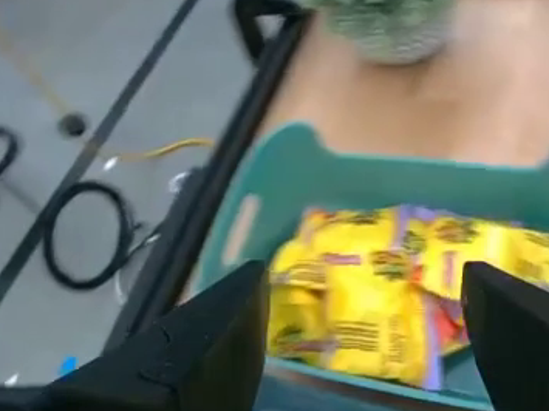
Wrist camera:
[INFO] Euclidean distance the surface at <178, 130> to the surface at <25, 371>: 3 feet
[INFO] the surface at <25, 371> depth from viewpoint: 5 feet
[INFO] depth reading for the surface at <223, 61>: 6 feet
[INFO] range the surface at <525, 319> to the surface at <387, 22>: 1 foot
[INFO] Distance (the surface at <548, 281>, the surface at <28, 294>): 5 feet
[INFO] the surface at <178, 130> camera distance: 6 feet
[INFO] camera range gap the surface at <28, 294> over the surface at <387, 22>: 4 feet
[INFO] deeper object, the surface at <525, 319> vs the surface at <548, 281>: the surface at <548, 281>
